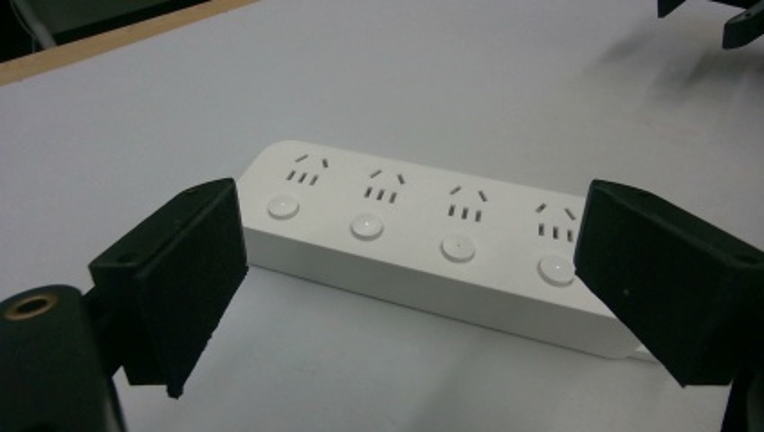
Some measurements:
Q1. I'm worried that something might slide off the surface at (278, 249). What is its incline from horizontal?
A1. About 88°

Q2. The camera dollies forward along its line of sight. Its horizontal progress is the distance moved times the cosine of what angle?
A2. About 47°

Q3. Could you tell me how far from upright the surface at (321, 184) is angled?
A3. About 89°

